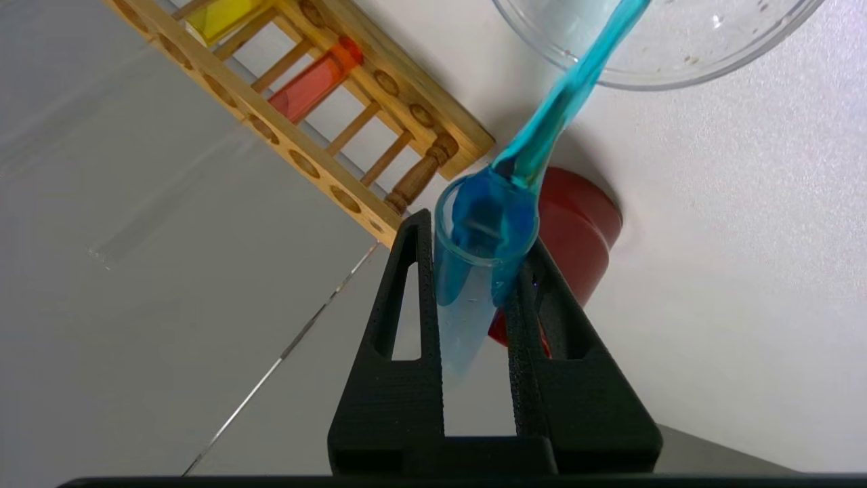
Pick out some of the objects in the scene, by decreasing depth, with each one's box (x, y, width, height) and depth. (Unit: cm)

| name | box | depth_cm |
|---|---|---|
| wooden test tube rack | [104, 0, 390, 247] | 27.5 |
| red test tube | [269, 36, 95, 88] | 24.7 |
| red cup | [488, 168, 134, 178] | 23.2 |

